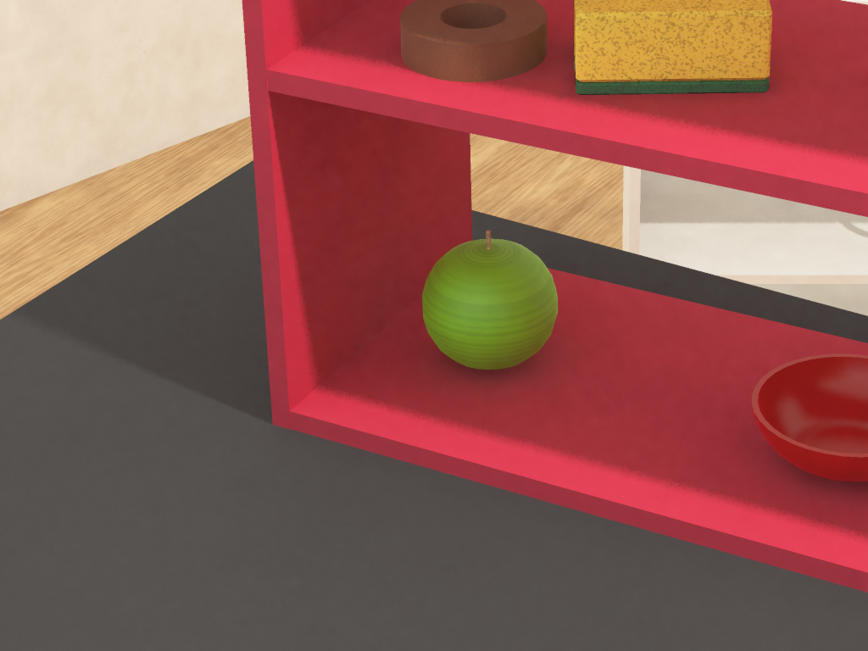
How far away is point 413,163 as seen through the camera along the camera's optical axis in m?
1.30

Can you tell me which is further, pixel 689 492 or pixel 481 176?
pixel 481 176

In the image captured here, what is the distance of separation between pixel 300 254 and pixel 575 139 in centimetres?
19.7

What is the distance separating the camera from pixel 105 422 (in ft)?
4.12

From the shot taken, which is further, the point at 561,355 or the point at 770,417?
the point at 561,355

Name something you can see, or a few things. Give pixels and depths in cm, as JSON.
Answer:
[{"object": "sponge", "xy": [671, 47], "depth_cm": 109.2}]

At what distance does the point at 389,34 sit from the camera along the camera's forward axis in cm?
117.6

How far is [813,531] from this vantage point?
113.0 cm

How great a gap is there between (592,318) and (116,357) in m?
0.26

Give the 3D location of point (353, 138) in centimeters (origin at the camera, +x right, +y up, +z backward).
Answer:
(-4.1, 9.7, -123.4)

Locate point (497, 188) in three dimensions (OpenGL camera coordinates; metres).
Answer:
(0.090, 0.193, -3.362)

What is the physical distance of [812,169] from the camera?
1032 mm

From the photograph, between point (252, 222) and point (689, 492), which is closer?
point (689, 492)

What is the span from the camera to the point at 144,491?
1.20 m

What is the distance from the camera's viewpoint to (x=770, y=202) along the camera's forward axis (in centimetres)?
237.4

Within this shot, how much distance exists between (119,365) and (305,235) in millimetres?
158

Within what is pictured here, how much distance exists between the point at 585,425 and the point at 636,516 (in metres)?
0.08

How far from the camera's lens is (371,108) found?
112.2 cm
